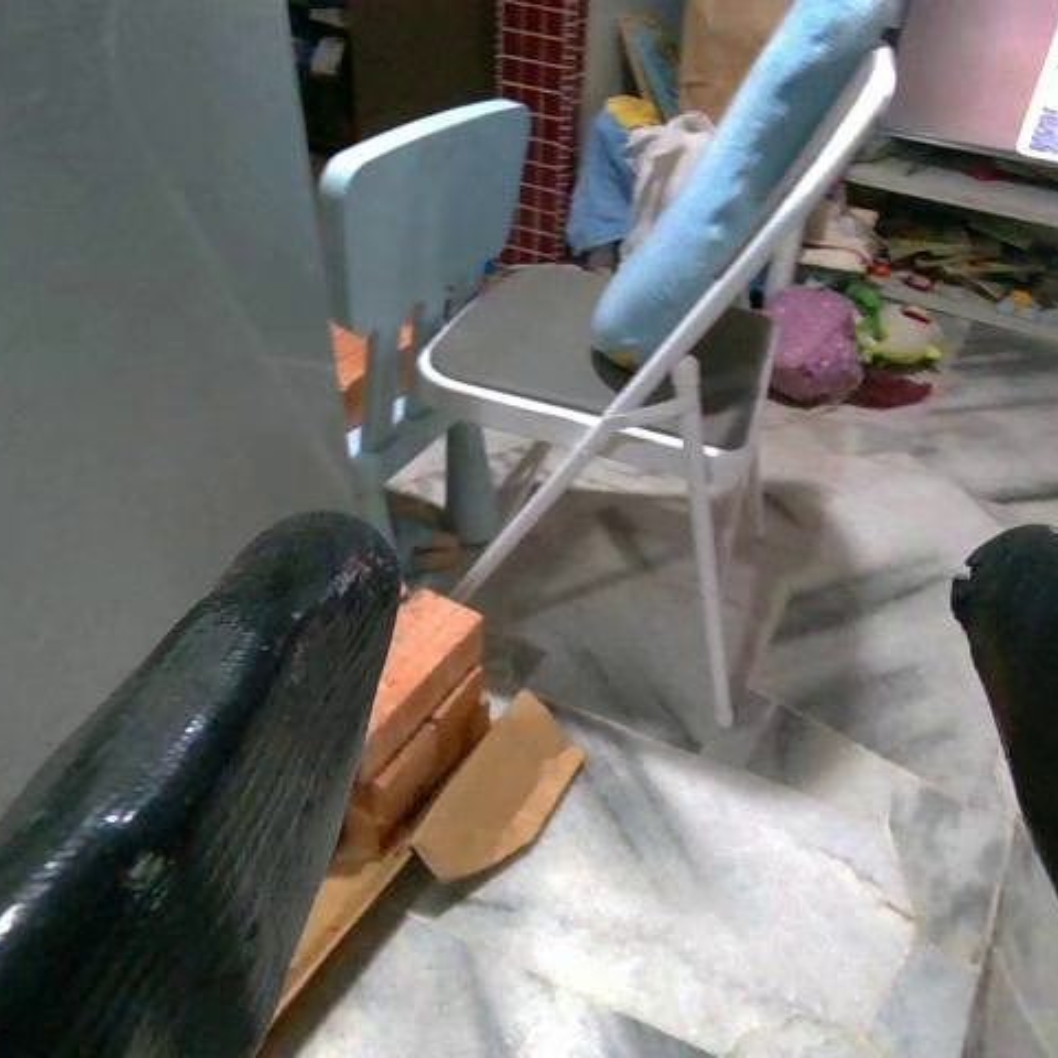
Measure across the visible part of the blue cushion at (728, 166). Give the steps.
Actual size ≈ 7.4 cm
Endpoints: (706, 152), (769, 193)
Apparent size = √((769 − 706)² + (193 − 152)²) = 75 px
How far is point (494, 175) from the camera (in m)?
1.01
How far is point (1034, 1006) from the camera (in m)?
0.87
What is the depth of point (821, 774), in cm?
104.9
